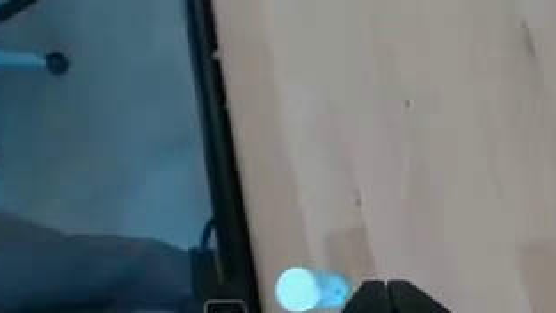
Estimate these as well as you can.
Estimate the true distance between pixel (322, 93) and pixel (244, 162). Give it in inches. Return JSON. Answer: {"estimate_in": 3.3}
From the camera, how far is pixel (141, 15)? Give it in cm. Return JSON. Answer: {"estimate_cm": 177.8}
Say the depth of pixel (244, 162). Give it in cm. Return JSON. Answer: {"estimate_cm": 46.6}
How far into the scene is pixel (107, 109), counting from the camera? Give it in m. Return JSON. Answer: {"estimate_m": 1.771}
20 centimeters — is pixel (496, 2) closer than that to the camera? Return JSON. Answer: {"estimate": false}
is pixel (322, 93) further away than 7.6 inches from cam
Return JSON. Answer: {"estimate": true}
